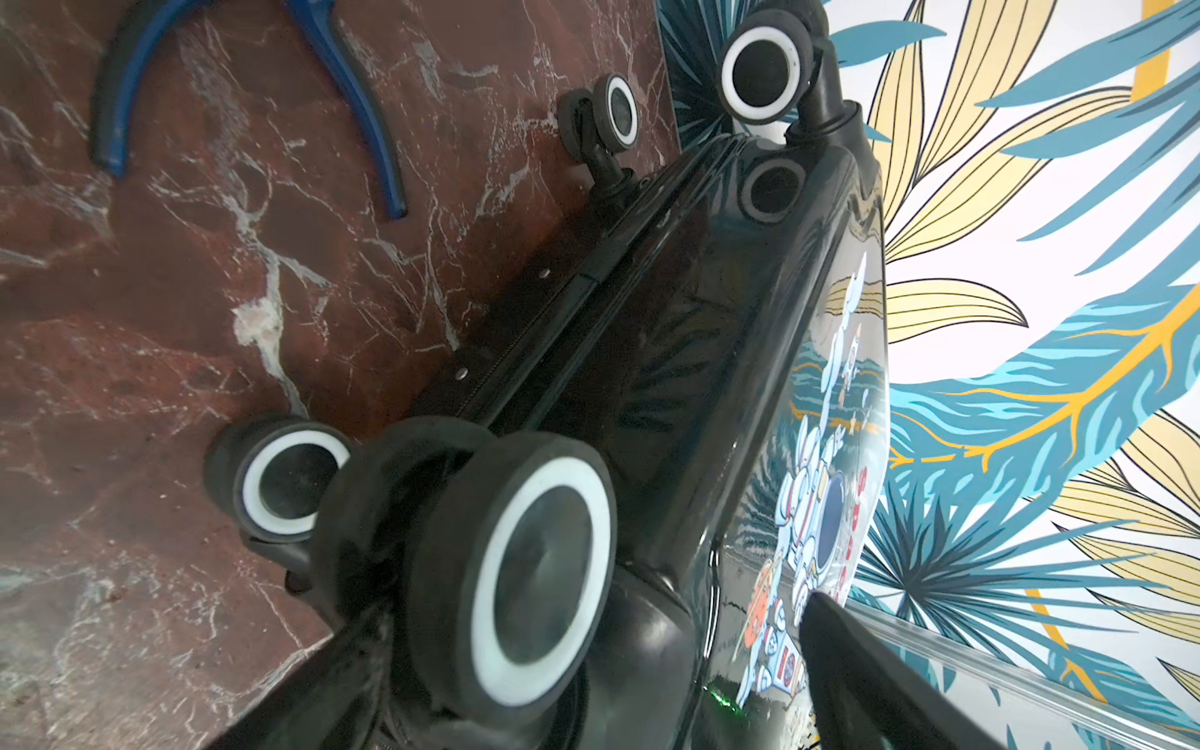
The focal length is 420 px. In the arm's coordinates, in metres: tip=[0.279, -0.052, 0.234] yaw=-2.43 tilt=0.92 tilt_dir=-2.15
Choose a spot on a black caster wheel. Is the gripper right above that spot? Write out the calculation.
Black caster wheel: pixel (272, 462)
Spot straight below the gripper: (311, 424)
Offset right in the picture ≈ -0.018 m
Offset up in the picture ≈ -0.011 m
Picture right, in the arm's axes = (cos(yaw), sin(yaw)) = (cos(-2.43), sin(-2.43)) = (-0.757, -0.653)
Picture up, in the arm's axes = (-sin(yaw), cos(yaw)) = (0.653, -0.757)
Move = offset right × picture right + offset up × picture up = -0.018 × (-0.757, -0.653) + (-0.011) × (0.653, -0.757) = (0.006, 0.020) m
New position = tip + move = (0.279, -0.052) + (0.006, 0.020) = (0.285, -0.032) m
Distance to move = √(0.006² + 0.020²) = 0.021 m
Lined up (within 0.02 m)? 0.021 ≥ 0.02, so no
